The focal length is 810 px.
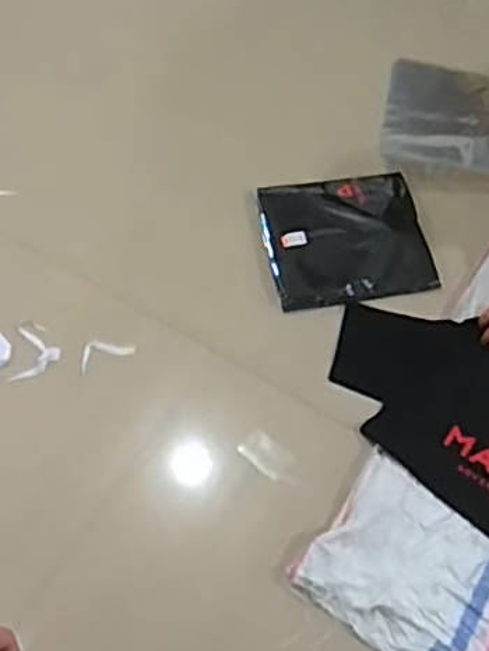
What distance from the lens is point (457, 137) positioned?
5.985 feet

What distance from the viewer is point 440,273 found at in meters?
1.614

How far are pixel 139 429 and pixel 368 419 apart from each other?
420mm

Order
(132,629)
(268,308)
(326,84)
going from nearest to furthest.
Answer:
(132,629)
(268,308)
(326,84)

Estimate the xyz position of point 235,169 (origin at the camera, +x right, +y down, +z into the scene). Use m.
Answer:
(-0.019, -0.338, 1.737)

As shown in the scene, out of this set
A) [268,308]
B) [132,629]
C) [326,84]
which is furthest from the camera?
[326,84]

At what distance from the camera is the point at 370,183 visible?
1.707m

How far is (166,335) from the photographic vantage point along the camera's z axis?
1.572 metres

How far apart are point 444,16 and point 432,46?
0.295 ft

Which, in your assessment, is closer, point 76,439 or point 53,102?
point 76,439

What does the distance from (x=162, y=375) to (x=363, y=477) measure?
419mm

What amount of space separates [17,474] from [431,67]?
1.306 meters

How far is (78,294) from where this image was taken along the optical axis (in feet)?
5.328

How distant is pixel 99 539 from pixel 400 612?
520 mm

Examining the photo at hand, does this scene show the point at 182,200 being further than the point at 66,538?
Yes

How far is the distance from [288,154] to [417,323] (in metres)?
0.476

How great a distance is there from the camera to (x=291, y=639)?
53.83 inches

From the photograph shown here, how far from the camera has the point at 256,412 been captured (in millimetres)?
1507

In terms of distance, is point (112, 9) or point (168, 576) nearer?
point (168, 576)

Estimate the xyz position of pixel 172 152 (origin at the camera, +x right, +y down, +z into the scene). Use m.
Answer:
(-0.156, -0.377, 1.759)

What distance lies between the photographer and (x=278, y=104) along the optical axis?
1.781m

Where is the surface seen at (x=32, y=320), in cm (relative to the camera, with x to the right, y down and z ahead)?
(-40.5, -1.1, 159.4)

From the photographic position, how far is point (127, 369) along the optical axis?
1.541 m
